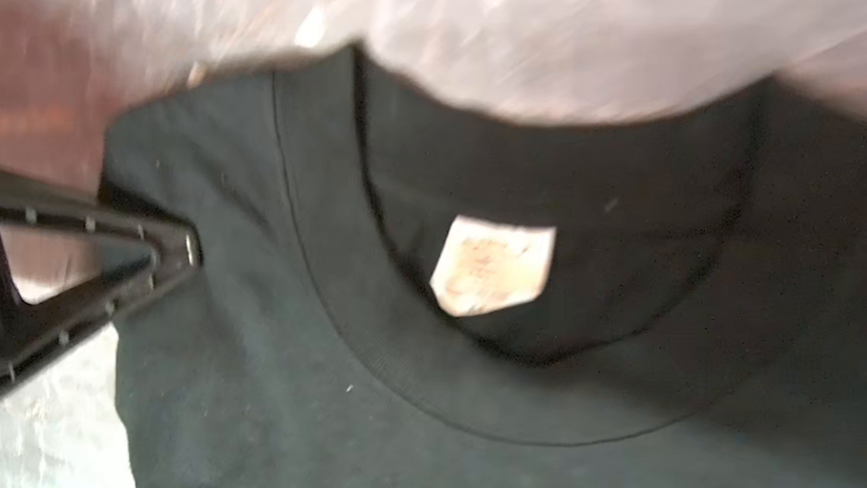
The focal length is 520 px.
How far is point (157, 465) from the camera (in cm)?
22.0
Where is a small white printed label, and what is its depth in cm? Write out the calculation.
Position in the image: (494, 258)
Endpoints: (437, 263), (546, 277)
Span in the image = sqrt((546 - 437)^2 + (277 - 263)^2) = 110 px
Actual span: about 3.6 cm
Depth = focal length * actual span / span in the image = 520 * 3.6 / 110 = 17.0 cm
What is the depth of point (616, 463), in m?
0.166
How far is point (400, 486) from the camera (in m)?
0.185
